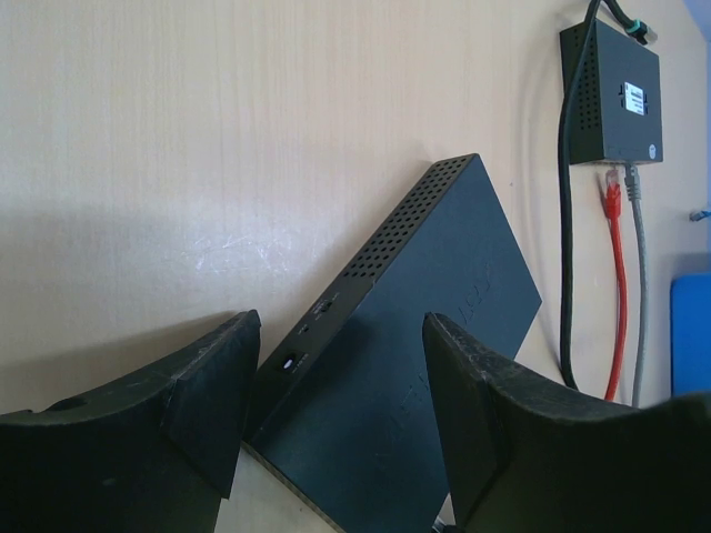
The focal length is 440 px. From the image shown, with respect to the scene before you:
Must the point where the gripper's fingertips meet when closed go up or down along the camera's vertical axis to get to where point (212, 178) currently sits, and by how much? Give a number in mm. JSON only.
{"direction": "up", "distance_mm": 48}

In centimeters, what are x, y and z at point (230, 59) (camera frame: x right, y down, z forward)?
(-4.4, -7.3, 14.8)

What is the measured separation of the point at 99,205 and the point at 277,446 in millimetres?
88

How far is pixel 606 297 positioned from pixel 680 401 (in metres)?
0.393

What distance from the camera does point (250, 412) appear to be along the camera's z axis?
13.9 cm

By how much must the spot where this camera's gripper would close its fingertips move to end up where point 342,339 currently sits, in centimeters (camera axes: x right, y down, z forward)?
(0.0, 0.7, 0.1)

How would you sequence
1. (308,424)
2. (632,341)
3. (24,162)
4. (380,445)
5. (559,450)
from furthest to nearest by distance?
(632,341), (380,445), (308,424), (24,162), (559,450)

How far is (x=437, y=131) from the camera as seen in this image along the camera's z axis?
0.731ft

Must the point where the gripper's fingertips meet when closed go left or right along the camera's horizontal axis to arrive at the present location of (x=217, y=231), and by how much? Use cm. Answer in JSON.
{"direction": "left", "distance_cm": 4.2}

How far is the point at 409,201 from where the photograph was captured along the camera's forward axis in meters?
0.200

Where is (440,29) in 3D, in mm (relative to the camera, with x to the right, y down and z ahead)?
(43, -127, 224)

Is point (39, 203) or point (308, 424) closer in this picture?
point (39, 203)

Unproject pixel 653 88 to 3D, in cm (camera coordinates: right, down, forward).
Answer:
(26.8, -16.7, 39.0)

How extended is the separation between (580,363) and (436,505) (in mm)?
219

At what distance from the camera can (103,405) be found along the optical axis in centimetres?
7.2

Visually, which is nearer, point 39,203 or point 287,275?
point 39,203

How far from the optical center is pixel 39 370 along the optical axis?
11.3 cm

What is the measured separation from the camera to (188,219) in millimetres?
139

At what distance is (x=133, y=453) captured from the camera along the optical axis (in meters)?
0.069

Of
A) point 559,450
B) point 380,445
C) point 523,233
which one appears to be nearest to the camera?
point 559,450

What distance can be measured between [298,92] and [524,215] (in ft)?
0.589

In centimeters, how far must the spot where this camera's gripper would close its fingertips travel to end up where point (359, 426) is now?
4.0

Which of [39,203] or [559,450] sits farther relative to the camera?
[39,203]

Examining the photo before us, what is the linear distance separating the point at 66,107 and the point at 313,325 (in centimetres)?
10.0

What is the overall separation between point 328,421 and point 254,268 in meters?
0.059

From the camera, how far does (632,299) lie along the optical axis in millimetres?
427

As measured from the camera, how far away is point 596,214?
0.366m
